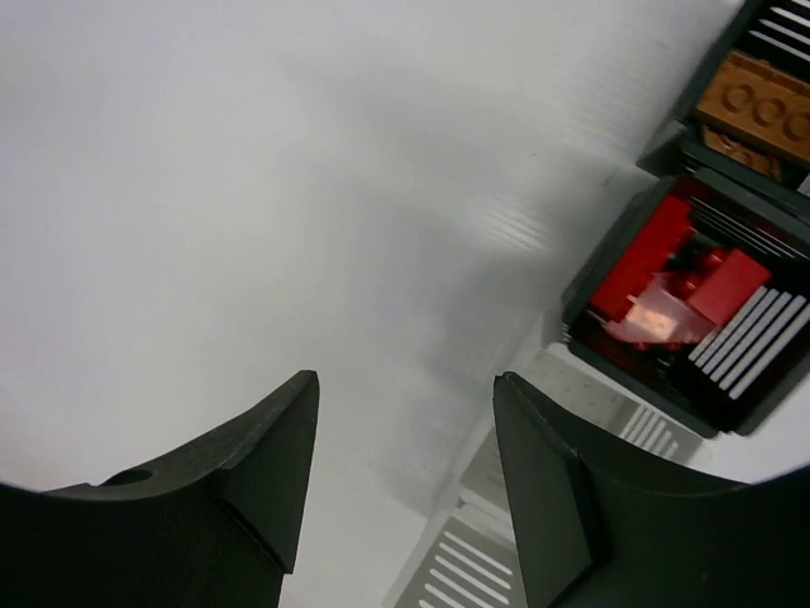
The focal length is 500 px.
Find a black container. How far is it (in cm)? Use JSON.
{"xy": [786, 237], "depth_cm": 18.3}
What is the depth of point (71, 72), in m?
0.37
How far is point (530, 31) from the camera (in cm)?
28.3
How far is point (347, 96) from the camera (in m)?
0.32
